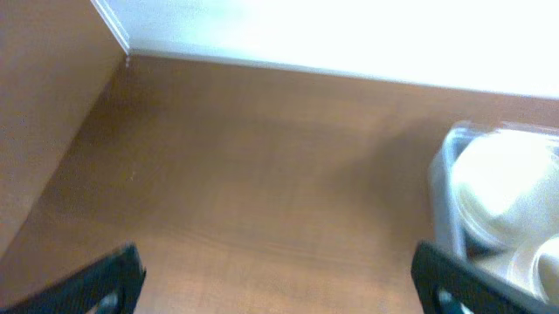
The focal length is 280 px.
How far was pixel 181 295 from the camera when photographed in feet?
1.473

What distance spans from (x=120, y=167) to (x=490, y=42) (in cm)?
73.2

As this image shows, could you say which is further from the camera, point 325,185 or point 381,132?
point 381,132

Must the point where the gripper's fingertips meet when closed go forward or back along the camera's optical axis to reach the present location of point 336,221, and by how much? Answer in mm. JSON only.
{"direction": "forward", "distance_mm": 388}

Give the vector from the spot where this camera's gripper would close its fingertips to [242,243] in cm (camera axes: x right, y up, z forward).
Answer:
(-6.4, -11.2, 38.3)

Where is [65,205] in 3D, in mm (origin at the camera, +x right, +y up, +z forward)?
(-411, -91, 534)

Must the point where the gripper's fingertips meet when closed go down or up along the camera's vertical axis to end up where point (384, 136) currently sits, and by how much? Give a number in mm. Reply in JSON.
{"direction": "up", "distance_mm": 75}

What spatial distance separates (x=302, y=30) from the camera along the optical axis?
56.2 cm

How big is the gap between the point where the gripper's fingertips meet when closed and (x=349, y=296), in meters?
0.395

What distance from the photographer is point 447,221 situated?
39.8 centimetres

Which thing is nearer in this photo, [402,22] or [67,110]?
[402,22]

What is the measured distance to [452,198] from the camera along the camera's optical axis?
0.388 m

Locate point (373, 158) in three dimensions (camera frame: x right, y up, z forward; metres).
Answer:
(0.173, -0.001, 0.529)

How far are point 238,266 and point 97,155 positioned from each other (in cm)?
37.6

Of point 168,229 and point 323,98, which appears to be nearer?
point 168,229

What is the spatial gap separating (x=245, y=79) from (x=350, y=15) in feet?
0.839

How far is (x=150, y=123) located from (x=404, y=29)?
0.537m

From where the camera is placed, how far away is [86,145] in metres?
0.593

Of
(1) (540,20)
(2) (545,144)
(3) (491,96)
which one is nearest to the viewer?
(2) (545,144)

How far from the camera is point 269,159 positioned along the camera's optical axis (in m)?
0.545

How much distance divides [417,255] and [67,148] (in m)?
0.703

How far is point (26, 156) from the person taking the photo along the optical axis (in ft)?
1.667

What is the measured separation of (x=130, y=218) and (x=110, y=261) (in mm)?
496

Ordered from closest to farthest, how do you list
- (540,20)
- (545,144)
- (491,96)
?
1. (545,144)
2. (540,20)
3. (491,96)

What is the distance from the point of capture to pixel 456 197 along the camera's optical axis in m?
0.389

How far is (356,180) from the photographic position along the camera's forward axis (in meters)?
0.513

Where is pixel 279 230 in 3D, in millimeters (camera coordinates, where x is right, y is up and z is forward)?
(-1, -124, 483)
